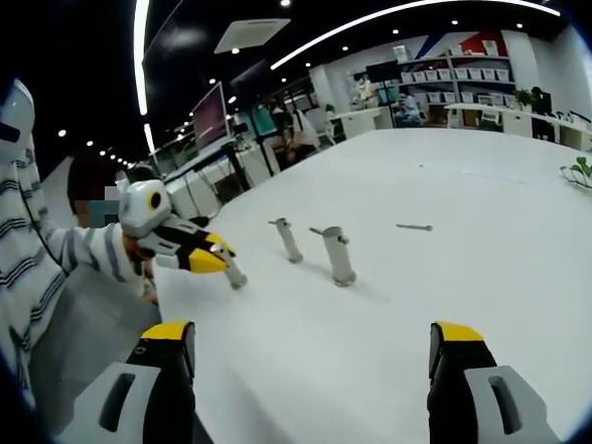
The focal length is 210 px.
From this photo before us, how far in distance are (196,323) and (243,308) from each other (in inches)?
2.80

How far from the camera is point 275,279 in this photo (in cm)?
26.7

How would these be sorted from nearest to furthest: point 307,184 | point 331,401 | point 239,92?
point 331,401, point 307,184, point 239,92

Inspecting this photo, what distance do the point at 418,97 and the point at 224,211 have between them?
202.61 inches

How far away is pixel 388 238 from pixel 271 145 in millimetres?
2216

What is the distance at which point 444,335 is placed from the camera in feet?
0.24

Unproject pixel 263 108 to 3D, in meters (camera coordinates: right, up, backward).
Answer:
(-0.312, 1.058, -1.781)

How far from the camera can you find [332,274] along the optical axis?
24.1 cm

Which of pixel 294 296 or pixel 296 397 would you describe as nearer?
pixel 296 397

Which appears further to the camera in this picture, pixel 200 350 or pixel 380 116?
pixel 380 116

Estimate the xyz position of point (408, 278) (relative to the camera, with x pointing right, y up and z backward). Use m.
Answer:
(0.116, -0.058, -0.194)

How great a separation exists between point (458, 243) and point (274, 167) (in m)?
2.18

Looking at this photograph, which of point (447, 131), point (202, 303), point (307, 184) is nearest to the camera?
point (202, 303)

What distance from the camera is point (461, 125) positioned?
3.12 metres

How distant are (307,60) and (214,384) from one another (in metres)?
6.62

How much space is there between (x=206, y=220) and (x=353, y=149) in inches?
22.57

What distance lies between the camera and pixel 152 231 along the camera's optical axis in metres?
0.25

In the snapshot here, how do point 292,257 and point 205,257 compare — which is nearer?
point 205,257

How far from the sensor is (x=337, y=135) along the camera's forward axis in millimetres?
3512

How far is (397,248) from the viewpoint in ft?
0.78

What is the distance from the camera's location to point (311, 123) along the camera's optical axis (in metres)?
2.56

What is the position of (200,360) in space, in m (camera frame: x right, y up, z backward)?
(-0.106, -0.148, -0.180)

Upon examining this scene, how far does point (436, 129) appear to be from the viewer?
77.3 centimetres
